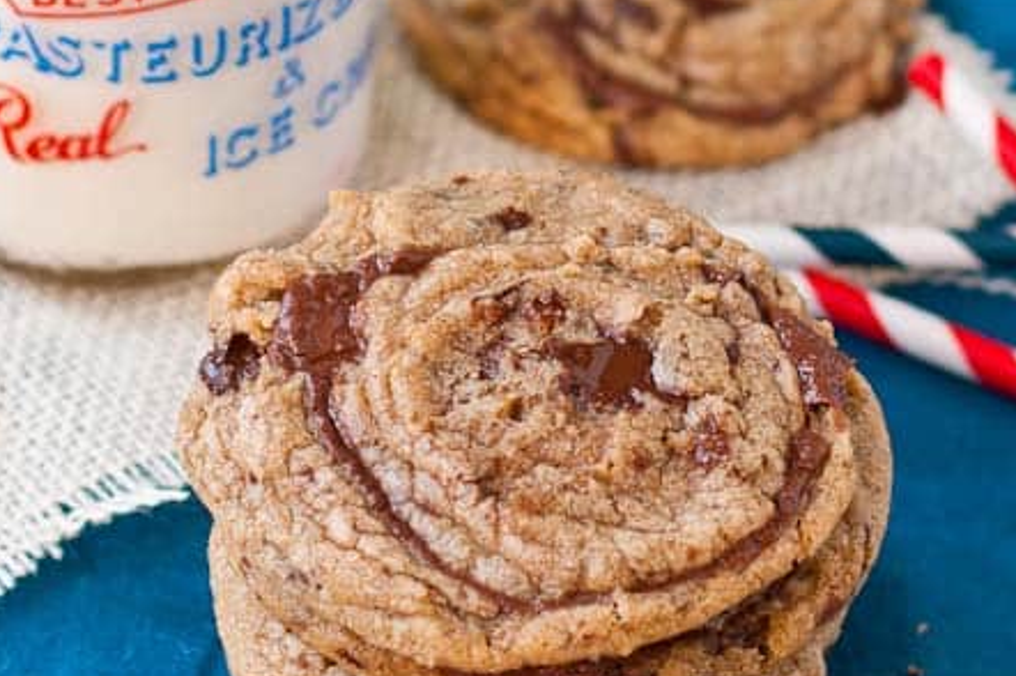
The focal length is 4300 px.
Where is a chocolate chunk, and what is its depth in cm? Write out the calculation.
Position in the image: (607, 371)
Opposite edges: (562, 366), (683, 398)
Size in the image = √((683 − 562)² + (398 − 366)²) = 125 px
True size ≈ 1.4 cm
Depth = focal length × true size ÷ size in the image = 4300 × 1.4 ÷ 125 = 48.2 cm
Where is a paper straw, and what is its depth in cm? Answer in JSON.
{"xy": [913, 244], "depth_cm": 57.0}
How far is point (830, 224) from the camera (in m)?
0.59
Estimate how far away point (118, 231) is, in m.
0.56
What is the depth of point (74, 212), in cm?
55.4
